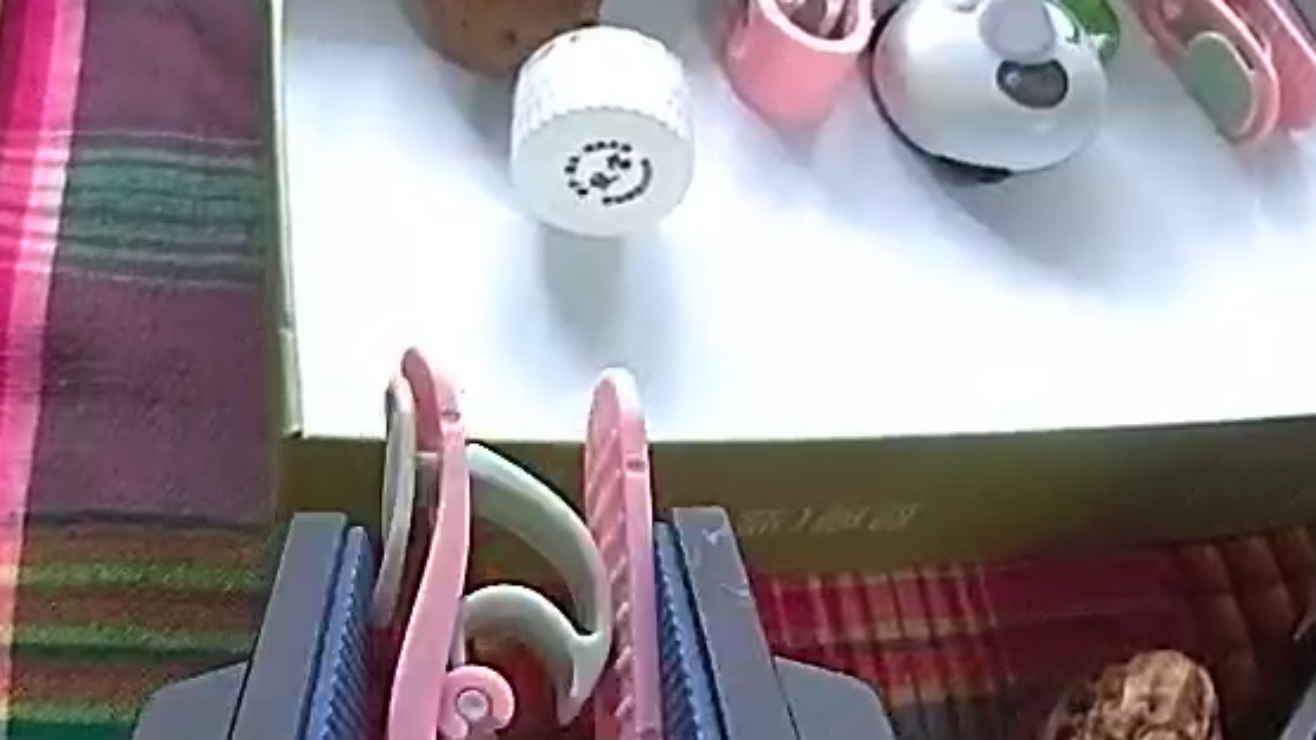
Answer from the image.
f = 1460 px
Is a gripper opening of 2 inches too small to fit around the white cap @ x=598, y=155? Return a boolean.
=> False
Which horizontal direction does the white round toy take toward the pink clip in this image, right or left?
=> Left.
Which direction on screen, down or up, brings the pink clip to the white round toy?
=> Up.
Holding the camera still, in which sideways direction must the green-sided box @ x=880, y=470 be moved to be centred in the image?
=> Left.
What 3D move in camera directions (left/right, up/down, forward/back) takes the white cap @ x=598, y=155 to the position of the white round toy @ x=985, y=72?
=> Right: 2.7 inches, up: 0.6 inches and forward: 1.2 inches.
